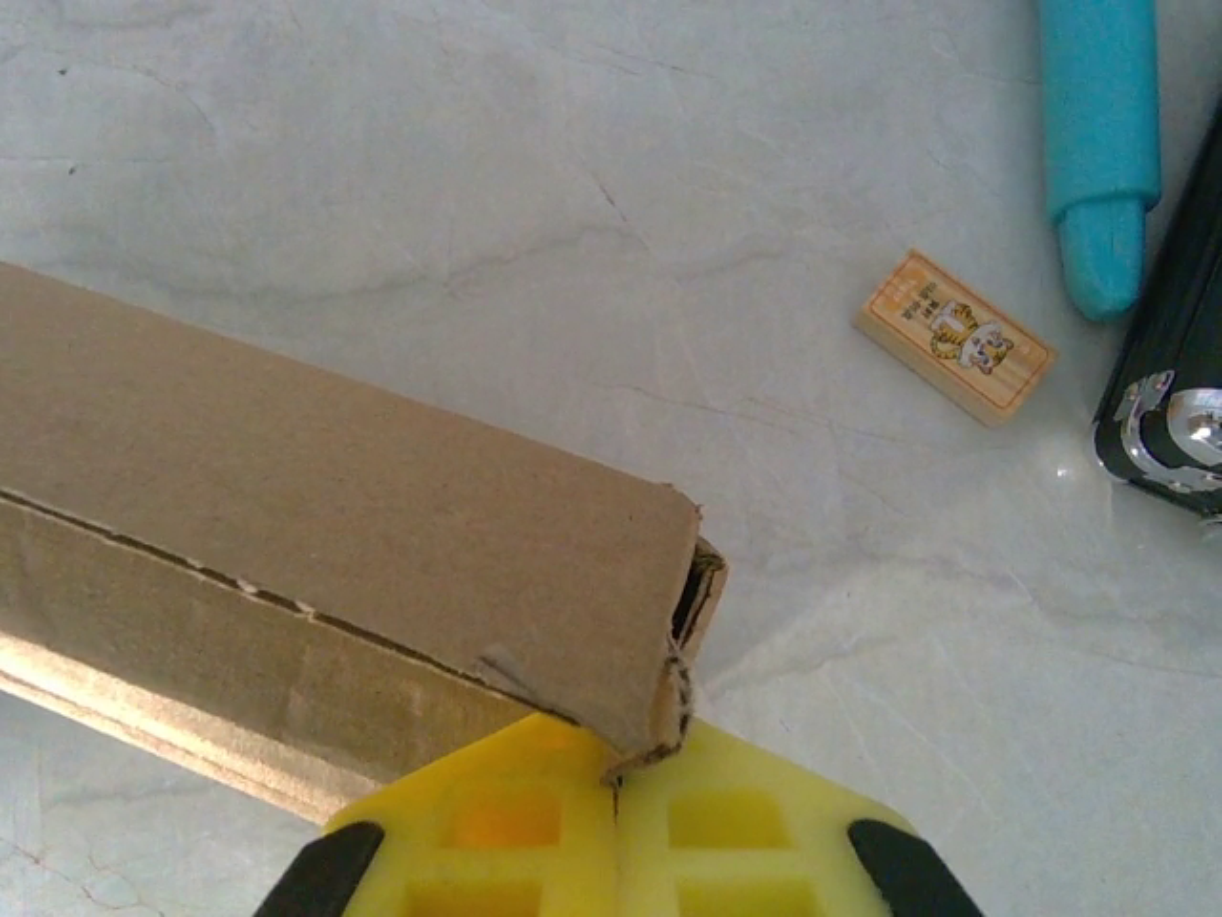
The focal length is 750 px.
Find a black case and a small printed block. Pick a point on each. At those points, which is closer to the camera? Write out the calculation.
Black case: pixel (1159, 409), depth: about 20.7 cm
Small printed block: pixel (927, 316), depth: about 25.0 cm
Comparison: 20.7 < 25.0
Closer to the camera: black case
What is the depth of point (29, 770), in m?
0.262
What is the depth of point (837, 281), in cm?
26.9
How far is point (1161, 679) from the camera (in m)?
0.239
